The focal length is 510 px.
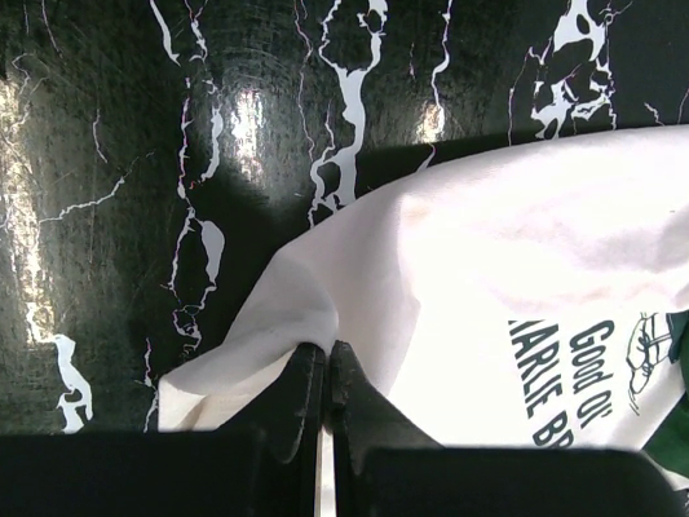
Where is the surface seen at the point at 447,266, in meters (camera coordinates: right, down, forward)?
(0.047, 0.004, 0.232)

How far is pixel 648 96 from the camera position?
0.799ft

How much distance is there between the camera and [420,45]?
0.19 m

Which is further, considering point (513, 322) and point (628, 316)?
point (628, 316)

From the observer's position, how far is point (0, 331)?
7.22 inches

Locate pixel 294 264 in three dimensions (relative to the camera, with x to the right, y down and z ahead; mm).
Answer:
(-20, 2, 203)

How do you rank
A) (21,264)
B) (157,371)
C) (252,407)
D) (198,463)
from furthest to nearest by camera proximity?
(157,371), (21,264), (252,407), (198,463)

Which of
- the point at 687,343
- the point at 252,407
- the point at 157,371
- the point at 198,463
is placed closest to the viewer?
the point at 198,463

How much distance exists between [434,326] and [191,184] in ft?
0.44

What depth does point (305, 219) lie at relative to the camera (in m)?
0.21

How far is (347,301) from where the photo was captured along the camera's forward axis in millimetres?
203

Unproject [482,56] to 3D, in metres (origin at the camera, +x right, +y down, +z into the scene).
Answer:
(0.055, -0.080, 0.204)

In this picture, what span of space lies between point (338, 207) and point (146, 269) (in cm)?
8.0

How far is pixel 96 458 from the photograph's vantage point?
0.03 m

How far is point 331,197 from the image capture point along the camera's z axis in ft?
0.68

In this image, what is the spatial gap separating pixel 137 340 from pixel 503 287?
173mm

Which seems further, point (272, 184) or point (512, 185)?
point (512, 185)

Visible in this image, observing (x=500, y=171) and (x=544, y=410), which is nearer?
(x=500, y=171)

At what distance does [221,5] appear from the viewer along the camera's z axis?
164mm

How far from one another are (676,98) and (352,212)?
0.18 meters

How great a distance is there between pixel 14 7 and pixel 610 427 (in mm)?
411

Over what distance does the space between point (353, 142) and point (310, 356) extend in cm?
10.5

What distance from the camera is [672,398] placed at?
369 millimetres
